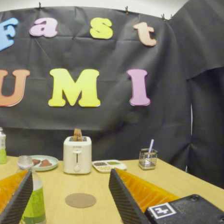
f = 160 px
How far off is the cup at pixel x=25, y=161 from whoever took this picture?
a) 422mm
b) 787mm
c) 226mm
c
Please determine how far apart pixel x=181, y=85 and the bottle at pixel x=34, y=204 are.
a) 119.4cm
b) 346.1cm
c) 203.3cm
a
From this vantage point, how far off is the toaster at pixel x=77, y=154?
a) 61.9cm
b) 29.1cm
a
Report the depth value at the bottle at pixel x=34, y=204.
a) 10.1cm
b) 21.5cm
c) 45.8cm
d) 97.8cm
b
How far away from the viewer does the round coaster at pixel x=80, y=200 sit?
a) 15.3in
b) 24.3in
a
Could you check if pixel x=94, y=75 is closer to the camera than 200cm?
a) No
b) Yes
b
